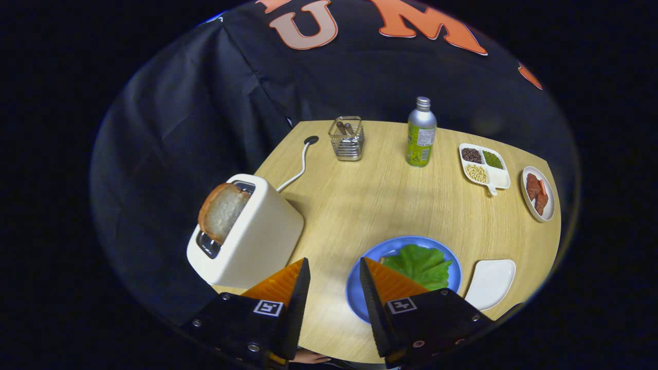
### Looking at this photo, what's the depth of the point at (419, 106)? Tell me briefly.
261mm, roughly.

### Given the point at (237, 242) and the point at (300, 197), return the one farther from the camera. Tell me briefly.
That's the point at (300, 197).

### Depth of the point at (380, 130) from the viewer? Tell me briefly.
Close to 525mm.

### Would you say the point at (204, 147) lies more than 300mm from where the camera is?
yes

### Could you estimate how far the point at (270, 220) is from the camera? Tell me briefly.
Close to 245mm.

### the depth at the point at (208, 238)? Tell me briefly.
The point at (208, 238) sits about 204mm away.

